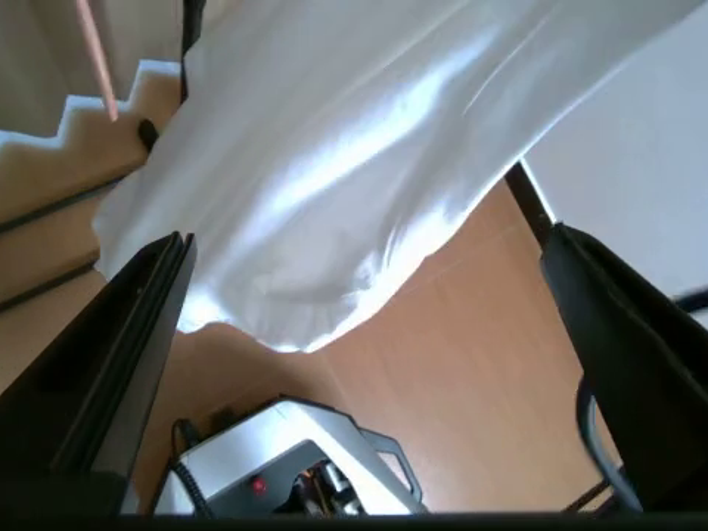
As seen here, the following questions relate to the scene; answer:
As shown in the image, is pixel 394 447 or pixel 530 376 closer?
pixel 394 447

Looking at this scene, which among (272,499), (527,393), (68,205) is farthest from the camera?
(527,393)

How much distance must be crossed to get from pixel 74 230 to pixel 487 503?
1.324 meters

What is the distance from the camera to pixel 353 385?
1.315 metres

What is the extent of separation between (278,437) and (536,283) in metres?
1.021

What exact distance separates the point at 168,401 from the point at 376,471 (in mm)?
516

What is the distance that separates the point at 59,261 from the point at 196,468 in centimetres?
59.8

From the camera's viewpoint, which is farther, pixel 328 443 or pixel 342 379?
pixel 342 379

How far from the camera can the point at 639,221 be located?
1322 mm

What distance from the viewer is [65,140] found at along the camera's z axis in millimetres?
1166

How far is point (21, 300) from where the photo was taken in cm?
106.1

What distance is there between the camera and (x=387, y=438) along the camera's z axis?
3.571 ft

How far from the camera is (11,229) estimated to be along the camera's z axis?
1.082 m

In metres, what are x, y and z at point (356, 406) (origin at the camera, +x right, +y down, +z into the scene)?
(0.003, 0.378, 1.307)

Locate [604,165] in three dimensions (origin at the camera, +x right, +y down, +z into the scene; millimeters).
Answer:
(682, -273, 1353)

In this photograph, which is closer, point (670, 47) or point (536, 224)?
point (670, 47)

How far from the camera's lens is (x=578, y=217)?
4.880 feet

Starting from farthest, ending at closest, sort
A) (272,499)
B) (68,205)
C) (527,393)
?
(527,393)
(68,205)
(272,499)

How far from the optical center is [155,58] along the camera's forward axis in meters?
1.188

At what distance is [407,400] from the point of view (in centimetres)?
136.4

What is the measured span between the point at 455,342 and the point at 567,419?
46.2cm

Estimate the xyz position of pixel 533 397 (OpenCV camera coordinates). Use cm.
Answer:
(54.8, 40.6, 151.5)

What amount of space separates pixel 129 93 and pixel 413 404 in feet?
3.667
